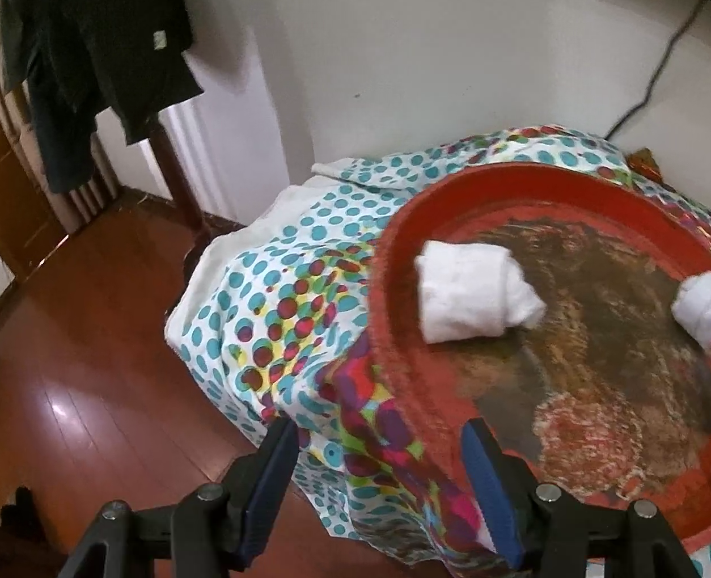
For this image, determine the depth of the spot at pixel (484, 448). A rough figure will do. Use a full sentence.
The spot at pixel (484, 448) appears at a camera distance of 9 cm.
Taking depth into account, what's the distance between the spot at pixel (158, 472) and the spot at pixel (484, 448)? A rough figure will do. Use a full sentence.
The distance of the spot at pixel (158, 472) from the spot at pixel (484, 448) is about 95 cm.
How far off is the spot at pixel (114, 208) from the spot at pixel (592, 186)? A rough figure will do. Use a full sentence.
The estimated distance from the spot at pixel (114, 208) to the spot at pixel (592, 186) is 246 cm.
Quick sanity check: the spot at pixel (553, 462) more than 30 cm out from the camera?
no
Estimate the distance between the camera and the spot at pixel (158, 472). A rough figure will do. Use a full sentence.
From the lens, the spot at pixel (158, 472) is about 72 cm away.
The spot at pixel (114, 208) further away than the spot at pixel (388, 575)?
yes
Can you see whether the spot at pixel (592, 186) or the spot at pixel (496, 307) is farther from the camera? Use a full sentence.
Ranking the spot at pixel (592, 186) and the spot at pixel (496, 307) by depth, the farther comes out as the spot at pixel (592, 186).
